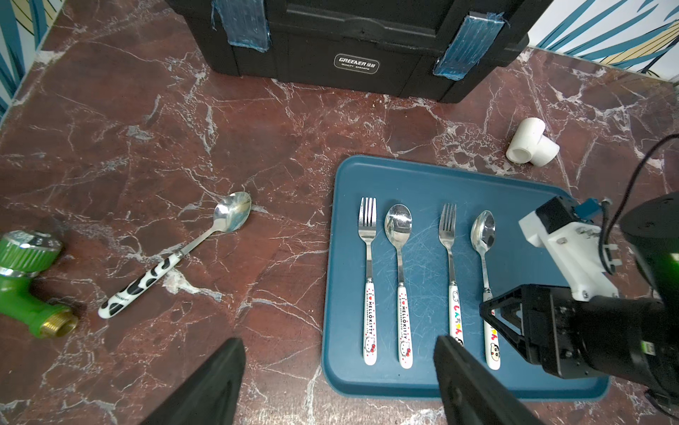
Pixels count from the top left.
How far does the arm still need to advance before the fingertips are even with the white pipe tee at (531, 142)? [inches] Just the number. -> 11.8
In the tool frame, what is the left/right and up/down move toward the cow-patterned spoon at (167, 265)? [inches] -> left 7.3, down 3.0
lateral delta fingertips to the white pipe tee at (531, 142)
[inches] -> right 11.4
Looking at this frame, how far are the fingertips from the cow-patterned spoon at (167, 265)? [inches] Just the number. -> 9.8
